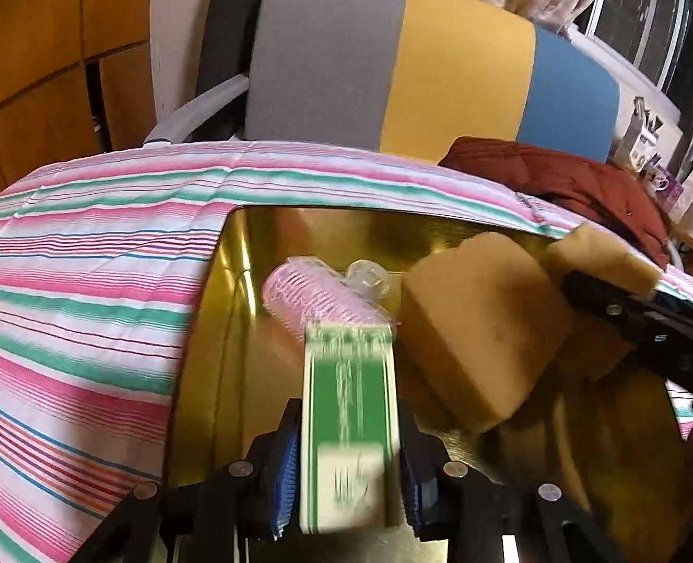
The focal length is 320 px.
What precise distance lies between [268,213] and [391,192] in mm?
155

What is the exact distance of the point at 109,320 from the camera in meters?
0.167

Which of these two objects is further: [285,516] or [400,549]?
[400,549]

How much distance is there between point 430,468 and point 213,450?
88 millimetres

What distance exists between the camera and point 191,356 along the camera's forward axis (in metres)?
0.106

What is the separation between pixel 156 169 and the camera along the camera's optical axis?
0.301 meters

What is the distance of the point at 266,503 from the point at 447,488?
4.6 centimetres

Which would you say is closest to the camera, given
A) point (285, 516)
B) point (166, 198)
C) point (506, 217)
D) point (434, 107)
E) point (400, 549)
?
point (285, 516)

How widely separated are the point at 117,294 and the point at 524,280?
0.247 m

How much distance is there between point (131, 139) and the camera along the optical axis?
2.866ft

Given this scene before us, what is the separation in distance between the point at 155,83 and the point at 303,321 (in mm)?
1331

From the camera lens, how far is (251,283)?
7.22 inches

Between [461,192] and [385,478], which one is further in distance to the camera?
[461,192]

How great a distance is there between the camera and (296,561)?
0.319 ft

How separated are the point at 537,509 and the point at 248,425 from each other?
4.81 inches

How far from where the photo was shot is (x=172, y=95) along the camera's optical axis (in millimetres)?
966

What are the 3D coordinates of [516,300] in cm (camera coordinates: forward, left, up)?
(13.3, -7.8, -0.7)

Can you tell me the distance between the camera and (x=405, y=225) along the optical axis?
184 millimetres

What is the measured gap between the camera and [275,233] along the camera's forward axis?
0.585 feet

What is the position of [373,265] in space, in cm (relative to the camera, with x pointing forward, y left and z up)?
(18.4, -1.5, 0.9)

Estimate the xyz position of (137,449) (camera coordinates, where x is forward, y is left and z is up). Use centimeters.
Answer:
(11.8, 10.5, -8.0)

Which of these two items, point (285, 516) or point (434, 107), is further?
point (434, 107)

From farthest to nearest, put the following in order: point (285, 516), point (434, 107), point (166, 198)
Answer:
point (434, 107) > point (166, 198) > point (285, 516)
